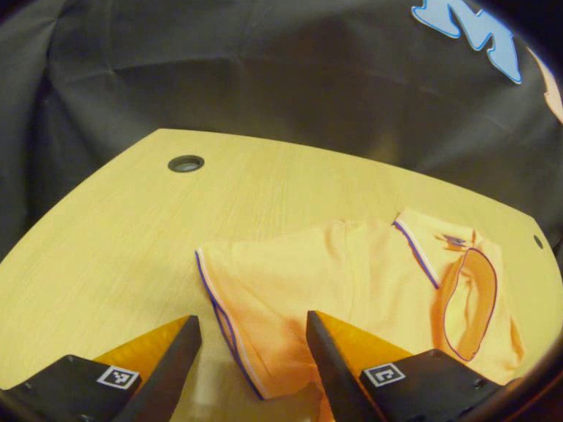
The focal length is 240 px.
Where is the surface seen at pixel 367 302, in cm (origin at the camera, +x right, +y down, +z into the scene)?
(7.9, 9.1, 18.4)

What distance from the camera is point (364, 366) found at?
0.076 metres

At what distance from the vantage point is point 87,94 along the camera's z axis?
1.185 feet

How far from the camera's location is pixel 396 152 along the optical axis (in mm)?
435

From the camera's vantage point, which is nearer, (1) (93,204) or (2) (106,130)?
(1) (93,204)

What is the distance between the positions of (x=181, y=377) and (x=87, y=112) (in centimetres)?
67.6

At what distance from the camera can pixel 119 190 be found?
0.836 ft

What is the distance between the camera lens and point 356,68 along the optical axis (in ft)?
1.082

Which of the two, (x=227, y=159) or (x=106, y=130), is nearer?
(x=227, y=159)

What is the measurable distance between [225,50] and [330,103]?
225mm

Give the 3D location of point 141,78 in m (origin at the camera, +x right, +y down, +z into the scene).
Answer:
(-0.286, -0.330, 0.355)

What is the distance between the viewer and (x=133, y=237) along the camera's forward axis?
0.659 feet

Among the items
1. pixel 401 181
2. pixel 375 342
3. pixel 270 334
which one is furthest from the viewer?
pixel 401 181

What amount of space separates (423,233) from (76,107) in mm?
821

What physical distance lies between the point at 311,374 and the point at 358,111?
0.448 m

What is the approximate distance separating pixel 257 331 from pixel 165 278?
0.093 meters

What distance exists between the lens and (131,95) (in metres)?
0.380

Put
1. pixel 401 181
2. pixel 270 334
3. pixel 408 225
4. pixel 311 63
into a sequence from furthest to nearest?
pixel 401 181 > pixel 311 63 > pixel 408 225 > pixel 270 334

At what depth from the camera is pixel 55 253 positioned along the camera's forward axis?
15.5cm

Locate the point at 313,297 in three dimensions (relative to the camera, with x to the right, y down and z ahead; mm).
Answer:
(28, 82, 183)

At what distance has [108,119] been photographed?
1.366 ft

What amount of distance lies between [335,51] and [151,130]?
429 mm
